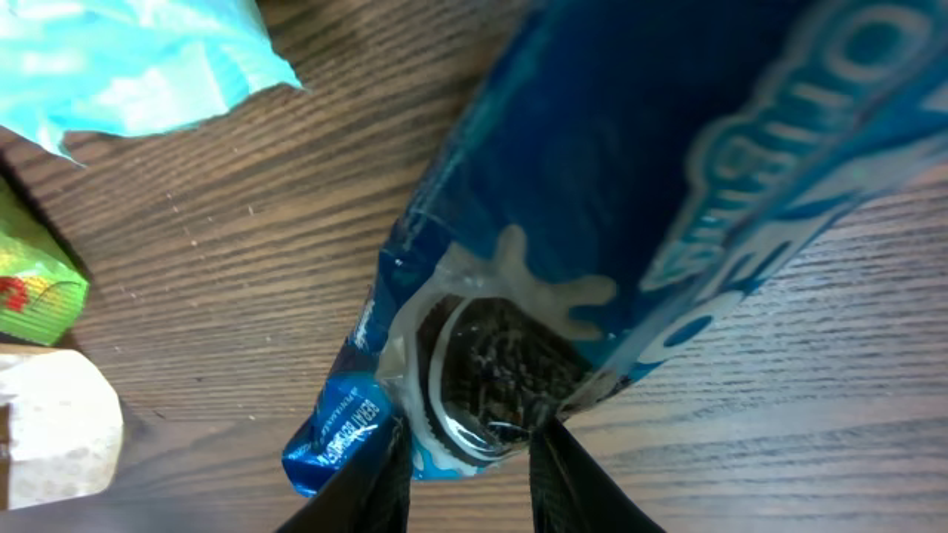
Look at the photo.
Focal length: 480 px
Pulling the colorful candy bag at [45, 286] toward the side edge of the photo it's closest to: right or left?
left

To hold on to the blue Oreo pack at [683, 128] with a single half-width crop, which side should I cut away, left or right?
left

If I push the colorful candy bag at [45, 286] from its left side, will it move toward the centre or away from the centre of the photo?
toward the centre

